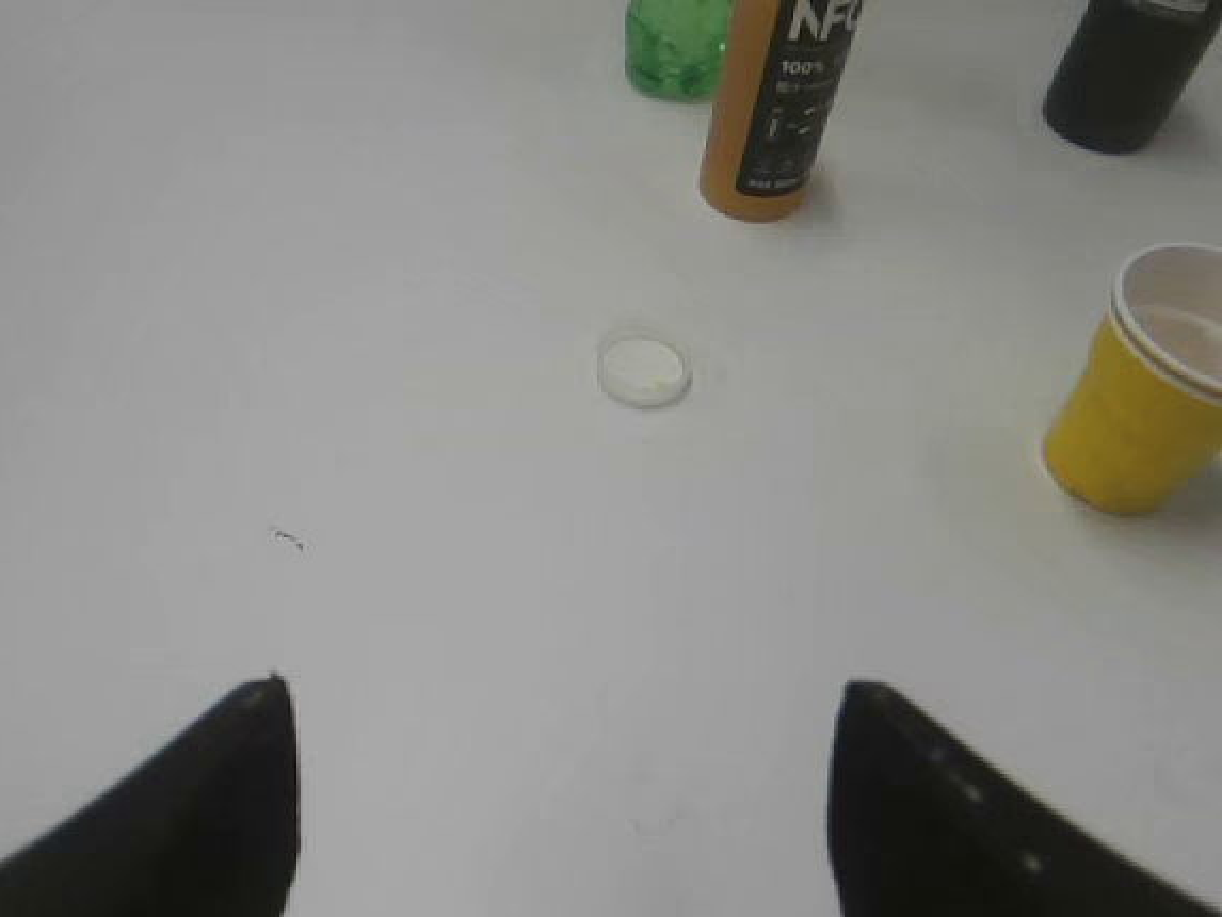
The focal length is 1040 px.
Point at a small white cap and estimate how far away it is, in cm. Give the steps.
Pixel: (642, 369)
Endpoints: (598, 371), (692, 371)
Size in pixels = 692 − 598 = 94 px
Physical size ≈ 4.0 cm
Depth = focal length × physical size / size in pixels = 1040 × 4.0 / 94 = 44.3 cm
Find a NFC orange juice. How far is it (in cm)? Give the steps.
Pixel: (777, 118)
Endpoints: (717, 93), (828, 116)
Size in pixels = √((828 − 717)² + (116 − 93)²) = 113 px
Physical size ≈ 4.9 cm
Depth = focal length × physical size / size in pixels = 1040 × 4.9 / 113 = 45.1 cm
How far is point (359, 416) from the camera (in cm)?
41.5
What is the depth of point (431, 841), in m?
0.319
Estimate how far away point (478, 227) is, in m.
0.487
